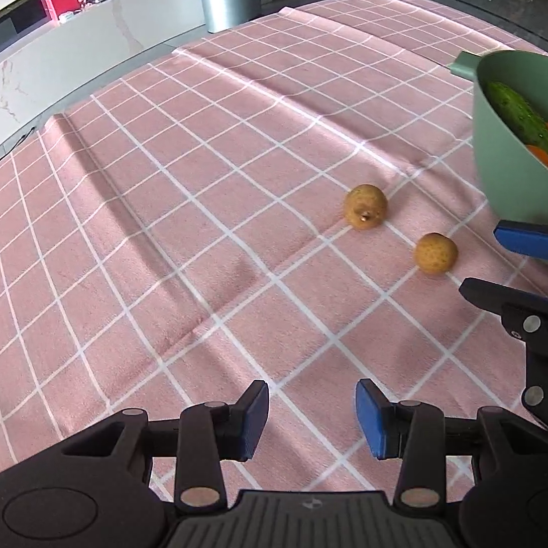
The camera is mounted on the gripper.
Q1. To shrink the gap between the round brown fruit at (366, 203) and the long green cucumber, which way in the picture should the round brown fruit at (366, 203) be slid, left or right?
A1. right

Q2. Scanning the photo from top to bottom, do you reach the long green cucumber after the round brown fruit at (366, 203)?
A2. no

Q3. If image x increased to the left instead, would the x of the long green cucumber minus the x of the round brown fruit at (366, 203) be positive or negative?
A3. negative

